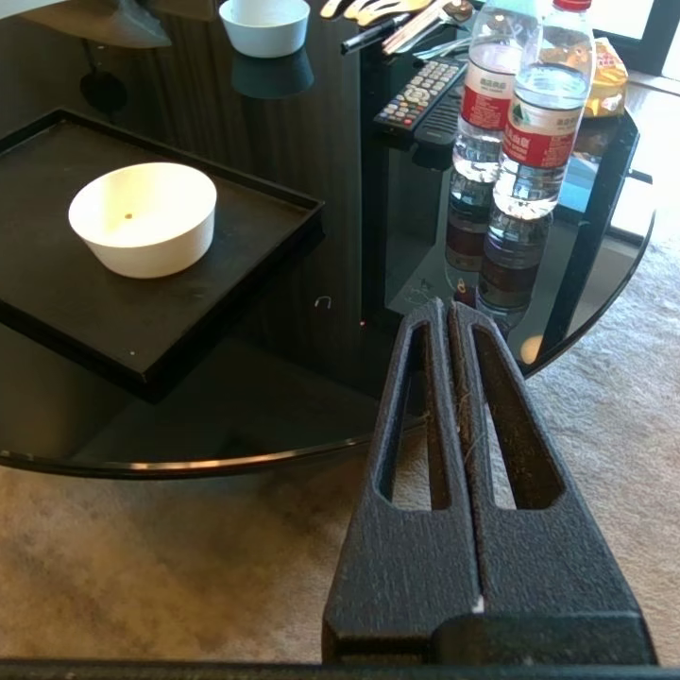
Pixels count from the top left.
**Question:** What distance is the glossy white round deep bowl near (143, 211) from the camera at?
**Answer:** around 56.4 cm

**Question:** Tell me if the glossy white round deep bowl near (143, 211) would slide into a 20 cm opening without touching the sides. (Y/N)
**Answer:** Y

